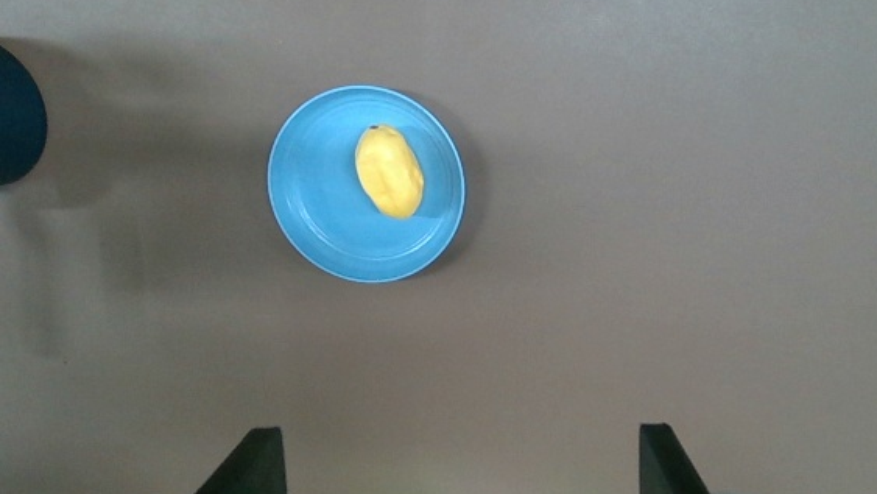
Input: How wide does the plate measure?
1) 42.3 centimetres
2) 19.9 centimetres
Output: 2)
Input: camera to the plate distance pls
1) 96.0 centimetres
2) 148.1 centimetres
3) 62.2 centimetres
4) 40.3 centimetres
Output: 3)
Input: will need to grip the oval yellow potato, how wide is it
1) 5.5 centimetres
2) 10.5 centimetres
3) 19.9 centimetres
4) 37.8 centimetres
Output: 1)
